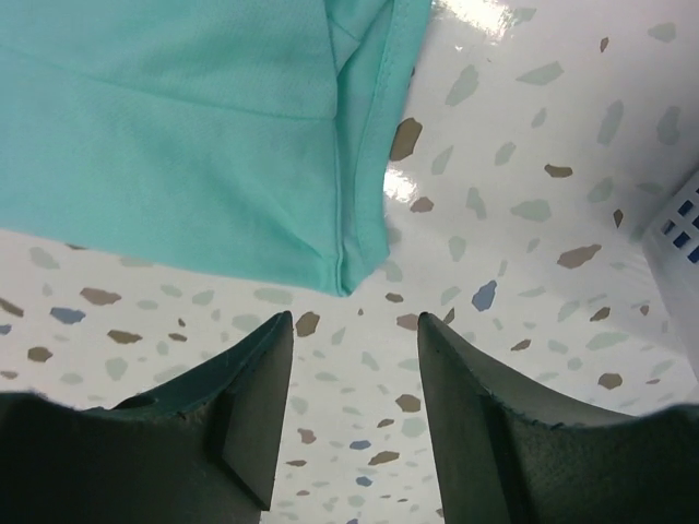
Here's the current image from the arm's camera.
Input: If I'm looking through this camera, how far away is the spot at pixel (194, 407) in m?
Output: Around 0.067 meters.
Input: what's the real distance the spot at pixel (270, 40) to the spot at pixel (194, 407)
[m]
Output: About 0.148 meters apart.
Input: Would you say the spot at pixel (392, 210) is behind the spot at pixel (340, 442), depth-wise, from the camera's view?
Output: No
Input: Need the closer of the spot at pixel (417, 493) and the spot at pixel (210, 79) to the camera.
Output: The spot at pixel (210, 79).
Input: Need depth of the spot at pixel (483, 83) from the camera. [m]
Output: 0.178 meters or so.
Input: How distant is the spot at pixel (210, 79) from the spot at pixel (392, 210) in m?
Output: roughly 0.098 meters
